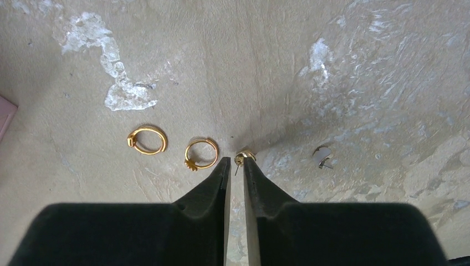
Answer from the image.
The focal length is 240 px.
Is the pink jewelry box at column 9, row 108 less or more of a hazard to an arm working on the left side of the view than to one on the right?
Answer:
More.
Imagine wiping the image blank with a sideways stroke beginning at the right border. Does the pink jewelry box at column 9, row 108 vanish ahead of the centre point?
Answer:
No.
